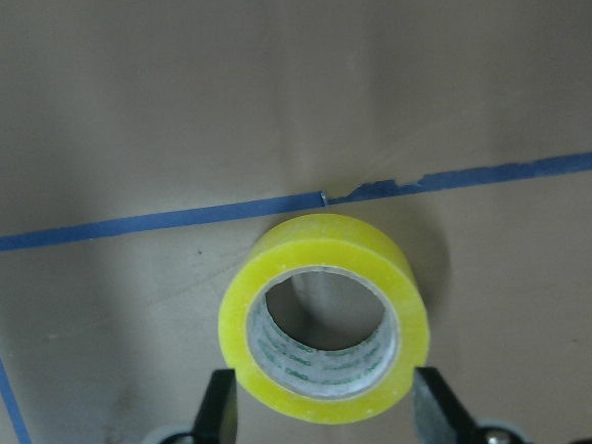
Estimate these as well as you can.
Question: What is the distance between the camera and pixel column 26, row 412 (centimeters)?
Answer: 35.2 cm

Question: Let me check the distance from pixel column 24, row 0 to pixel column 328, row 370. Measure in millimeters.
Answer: 281 mm

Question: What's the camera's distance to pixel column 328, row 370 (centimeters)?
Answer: 29.1 cm

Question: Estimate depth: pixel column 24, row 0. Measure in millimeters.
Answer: 267 mm

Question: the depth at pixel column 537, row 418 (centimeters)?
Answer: 30.7 cm

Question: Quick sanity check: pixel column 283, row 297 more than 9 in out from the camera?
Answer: Yes

